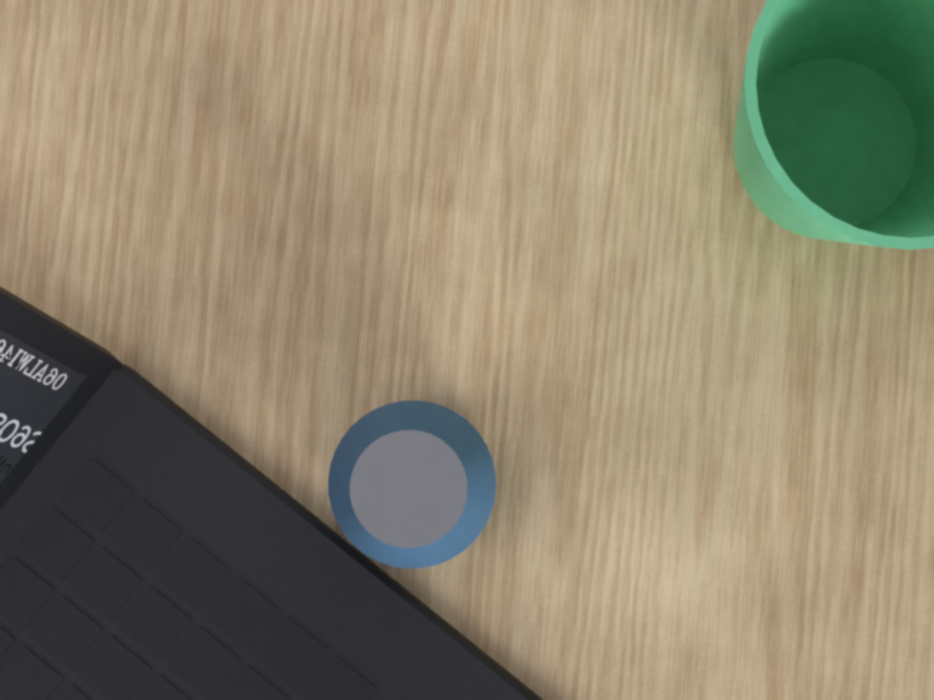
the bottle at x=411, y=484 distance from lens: 47.7 centimetres
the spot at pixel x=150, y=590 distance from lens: 56.7 centimetres
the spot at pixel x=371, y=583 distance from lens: 56.8 centimetres
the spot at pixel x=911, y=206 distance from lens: 55.7 centimetres
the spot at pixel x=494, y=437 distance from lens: 58.2 centimetres
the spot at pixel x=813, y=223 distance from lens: 49.5 centimetres
